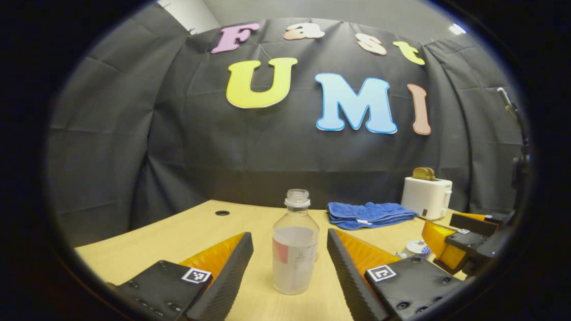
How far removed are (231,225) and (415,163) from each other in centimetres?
86.1

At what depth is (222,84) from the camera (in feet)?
2.251

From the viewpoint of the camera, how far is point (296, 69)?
637 mm

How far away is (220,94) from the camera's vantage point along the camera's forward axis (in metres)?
0.684

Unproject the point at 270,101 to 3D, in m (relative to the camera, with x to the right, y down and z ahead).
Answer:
(-0.066, -0.285, 0.653)

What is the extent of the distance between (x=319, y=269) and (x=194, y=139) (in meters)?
0.766

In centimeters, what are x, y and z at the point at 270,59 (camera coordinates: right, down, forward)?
(-7.5, -56.8, 65.9)

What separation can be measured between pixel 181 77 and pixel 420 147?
1.397m

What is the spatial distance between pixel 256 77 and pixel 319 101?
32.2 centimetres

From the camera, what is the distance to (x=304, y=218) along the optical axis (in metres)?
0.182

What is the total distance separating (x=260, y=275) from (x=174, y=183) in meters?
0.729

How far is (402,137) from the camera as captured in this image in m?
0.614

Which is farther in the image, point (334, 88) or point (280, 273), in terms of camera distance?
point (334, 88)

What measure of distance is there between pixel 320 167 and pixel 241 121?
15.92 inches

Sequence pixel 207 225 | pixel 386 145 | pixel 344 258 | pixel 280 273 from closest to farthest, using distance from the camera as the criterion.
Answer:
pixel 344 258, pixel 280 273, pixel 207 225, pixel 386 145

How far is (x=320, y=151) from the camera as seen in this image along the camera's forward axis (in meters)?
0.637

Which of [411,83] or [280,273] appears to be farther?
[411,83]

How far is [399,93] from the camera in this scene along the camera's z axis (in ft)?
2.026

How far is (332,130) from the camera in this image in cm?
62.6

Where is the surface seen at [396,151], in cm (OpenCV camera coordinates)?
(50.6, -4.8, 61.6)

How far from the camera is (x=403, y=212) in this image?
0.460 meters

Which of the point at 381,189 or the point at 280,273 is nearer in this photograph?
the point at 280,273

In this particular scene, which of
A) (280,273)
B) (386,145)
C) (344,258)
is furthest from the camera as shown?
(386,145)
